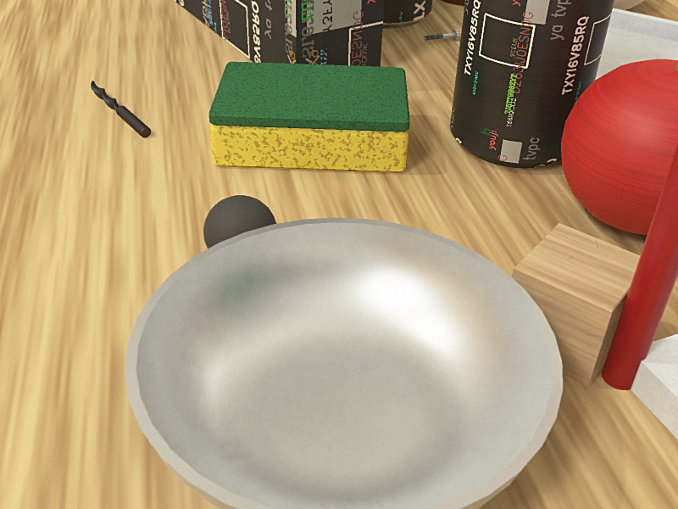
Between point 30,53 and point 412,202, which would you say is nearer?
point 412,202

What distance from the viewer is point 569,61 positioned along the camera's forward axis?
0.321 metres

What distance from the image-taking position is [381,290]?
0.264 m

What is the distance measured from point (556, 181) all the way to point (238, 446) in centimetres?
20.3

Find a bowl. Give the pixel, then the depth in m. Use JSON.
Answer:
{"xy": [343, 370], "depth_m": 0.246}

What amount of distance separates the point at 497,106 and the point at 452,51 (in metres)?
0.143

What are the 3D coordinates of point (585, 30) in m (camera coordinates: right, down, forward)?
(0.102, -0.092, 0.315)

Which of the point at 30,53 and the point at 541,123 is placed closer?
the point at 541,123

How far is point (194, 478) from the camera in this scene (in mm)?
178

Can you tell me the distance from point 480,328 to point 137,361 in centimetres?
10.7

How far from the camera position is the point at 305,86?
0.359 m

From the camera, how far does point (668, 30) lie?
18.91 inches

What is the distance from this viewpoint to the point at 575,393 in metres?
0.246

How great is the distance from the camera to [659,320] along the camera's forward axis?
0.757 ft

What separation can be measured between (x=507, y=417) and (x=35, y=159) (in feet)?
0.820

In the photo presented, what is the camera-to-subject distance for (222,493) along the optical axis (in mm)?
175

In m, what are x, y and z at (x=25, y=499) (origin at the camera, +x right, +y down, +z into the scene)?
(-0.086, 0.067, 0.210)

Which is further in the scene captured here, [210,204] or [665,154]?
[210,204]

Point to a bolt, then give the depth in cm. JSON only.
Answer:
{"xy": [452, 35], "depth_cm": 47.7}
